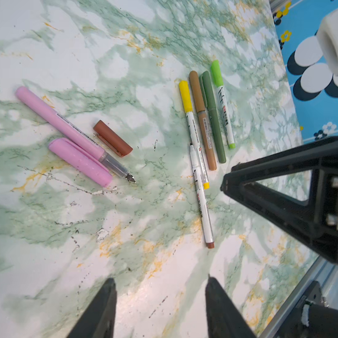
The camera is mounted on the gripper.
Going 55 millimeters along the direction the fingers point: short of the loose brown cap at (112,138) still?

Yes.

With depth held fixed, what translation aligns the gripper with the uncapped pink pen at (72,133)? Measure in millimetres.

Left: 74 millimeters / up: 34 millimeters.

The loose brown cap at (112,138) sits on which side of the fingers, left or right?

Left.

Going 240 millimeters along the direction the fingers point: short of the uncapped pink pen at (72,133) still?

No.

